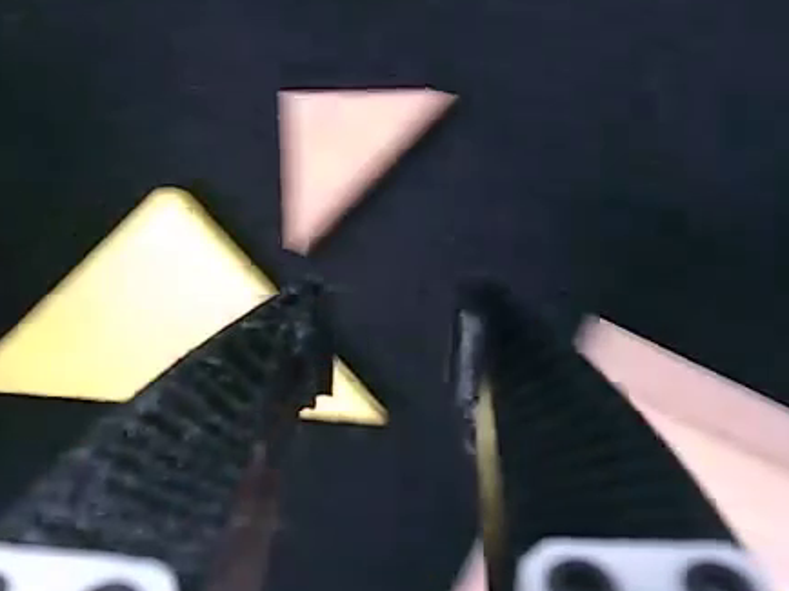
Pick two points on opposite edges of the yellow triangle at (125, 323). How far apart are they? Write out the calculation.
Real size ≈ 6.1 cm
Edge pixels: (49, 395), (223, 233)
Apparent size = √((223 - 49)² + (395 - 233)²) = 238 px
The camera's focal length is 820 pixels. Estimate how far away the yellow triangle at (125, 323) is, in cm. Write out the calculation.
Distance = focal length · real size / apparent size = 820 · 6.1 / 238 = 21.0 cm
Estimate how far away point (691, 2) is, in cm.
18.4
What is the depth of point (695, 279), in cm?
18.8
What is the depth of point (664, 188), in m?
0.188
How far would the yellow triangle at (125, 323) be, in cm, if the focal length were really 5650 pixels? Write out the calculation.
Distance = focal length · real size / apparent size = 5650 · 6.1 / 238 = 144.8 cm
